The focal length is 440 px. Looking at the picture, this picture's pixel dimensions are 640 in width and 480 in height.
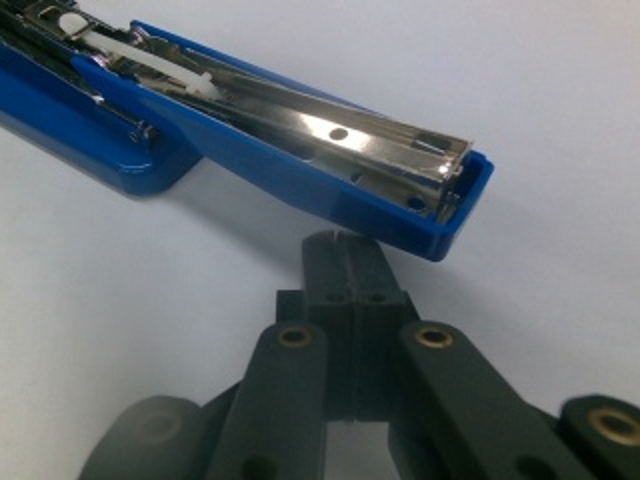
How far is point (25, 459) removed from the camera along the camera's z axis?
0.09m

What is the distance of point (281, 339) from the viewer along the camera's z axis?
67 mm

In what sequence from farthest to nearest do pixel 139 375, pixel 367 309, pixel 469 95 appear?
pixel 469 95
pixel 139 375
pixel 367 309

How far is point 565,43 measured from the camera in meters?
0.18

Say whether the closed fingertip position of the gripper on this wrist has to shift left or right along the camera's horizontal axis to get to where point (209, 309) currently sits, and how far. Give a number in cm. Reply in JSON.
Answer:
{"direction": "left", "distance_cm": 3.2}

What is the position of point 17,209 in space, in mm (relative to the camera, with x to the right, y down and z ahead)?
(-92, -9, 126)

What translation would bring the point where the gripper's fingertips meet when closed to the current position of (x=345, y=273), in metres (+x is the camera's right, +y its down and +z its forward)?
(0.002, 0.000, -0.031)

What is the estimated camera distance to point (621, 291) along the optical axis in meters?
0.12

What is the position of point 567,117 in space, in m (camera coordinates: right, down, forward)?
(0.087, -0.044, 0.158)

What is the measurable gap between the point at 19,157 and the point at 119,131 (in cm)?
4.0

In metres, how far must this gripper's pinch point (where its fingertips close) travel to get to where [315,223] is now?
0.02

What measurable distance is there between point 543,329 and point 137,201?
119mm

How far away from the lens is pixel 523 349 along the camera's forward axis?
11.0 centimetres

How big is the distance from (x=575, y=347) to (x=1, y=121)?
189 millimetres

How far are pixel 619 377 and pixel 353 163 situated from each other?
0.271 feet

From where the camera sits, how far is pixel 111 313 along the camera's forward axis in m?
0.11

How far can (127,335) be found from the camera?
10.7 centimetres

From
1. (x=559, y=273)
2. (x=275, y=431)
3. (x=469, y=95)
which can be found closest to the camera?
(x=275, y=431)

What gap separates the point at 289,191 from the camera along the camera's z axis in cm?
10.5

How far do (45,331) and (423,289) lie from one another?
0.325 ft

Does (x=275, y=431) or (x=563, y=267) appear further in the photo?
(x=563, y=267)

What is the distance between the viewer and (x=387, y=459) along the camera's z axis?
94mm

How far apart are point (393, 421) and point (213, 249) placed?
0.230ft

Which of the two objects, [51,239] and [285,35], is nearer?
[51,239]

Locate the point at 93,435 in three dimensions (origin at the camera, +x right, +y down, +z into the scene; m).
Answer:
(-0.051, 0.044, 0.095)

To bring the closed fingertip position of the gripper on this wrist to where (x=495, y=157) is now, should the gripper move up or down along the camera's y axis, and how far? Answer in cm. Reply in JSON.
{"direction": "up", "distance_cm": 3.4}
